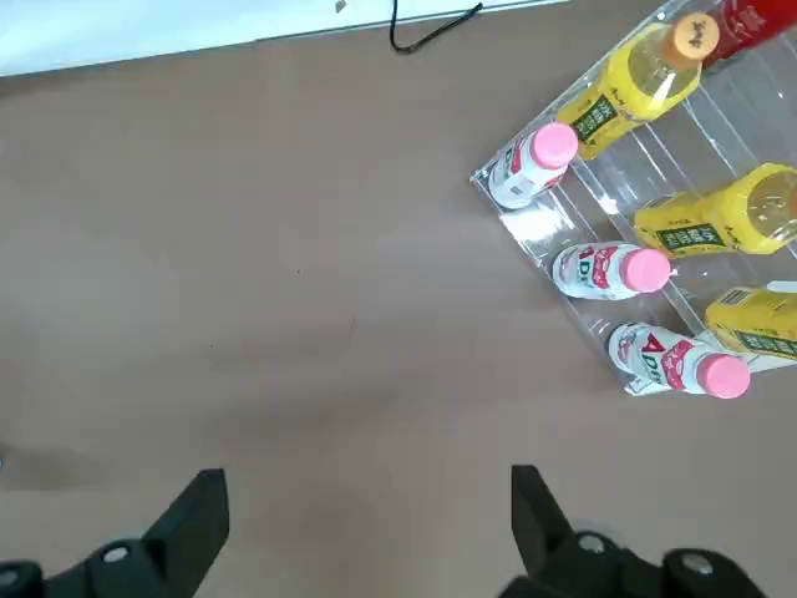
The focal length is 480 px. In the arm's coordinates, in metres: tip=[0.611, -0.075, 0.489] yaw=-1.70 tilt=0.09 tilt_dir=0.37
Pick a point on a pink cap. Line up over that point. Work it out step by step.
Pink cap: at (724, 374)
Where the gripper would land: (410, 328)
Offset right in the image: about 0.284 m
Offset up in the image: about -0.022 m
Image right, in the arm's axes = (cos(yaw), sin(yaw)) = (cos(-1.70), sin(-1.70)) = (-0.129, -0.992)
Image up, in the arm's axes = (-sin(yaw), cos(yaw)) = (0.992, -0.129)
Move = offset right * image right + offset up * image up = 0.284 * (-0.129, -0.992) + (-0.022) * (0.992, -0.129) = (-0.058, -0.279) m
New position = tip + move = (0.611, -0.075) + (-0.058, -0.279) = (0.553, -0.354) m
Length of the move = sqrt((-0.058)^2 + (-0.279)^2) = 0.285 m
Lined up before the move (within 0.02 m)? 0.285 >= 0.02, so no
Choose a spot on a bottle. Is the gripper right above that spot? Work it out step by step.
Bottle: at (651, 71)
Where the gripper would land: (410, 328)
Offset right in the image: about 0.181 m
Offset up in the image: about 0.212 m
Image right, in the arm's axes = (cos(yaw), sin(yaw)) = (cos(-1.70), sin(-1.70)) = (-0.129, -0.992)
Image up, in the arm's axes = (-sin(yaw), cos(yaw)) = (0.992, -0.129)
Move = offset right * image right + offset up * image up = 0.181 * (-0.129, -0.992) + 0.212 * (0.992, -0.129) = (0.187, -0.207) m
New position = tip + move = (0.611, -0.075) + (0.187, -0.207) = (0.798, -0.282) m
Length of the move = sqrt(0.187^2 + (-0.207)^2) = 0.279 m
Lined up (within 0.02 m)? 0.279 >= 0.02, so no
